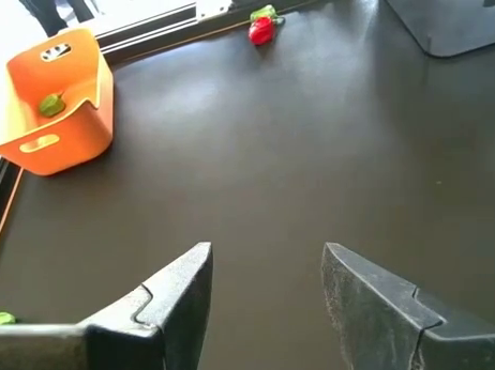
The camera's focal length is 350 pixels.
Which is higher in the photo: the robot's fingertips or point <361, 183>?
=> Point <361, 183>
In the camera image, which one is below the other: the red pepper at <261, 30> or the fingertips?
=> The fingertips
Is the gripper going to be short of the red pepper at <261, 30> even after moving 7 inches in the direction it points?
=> Yes
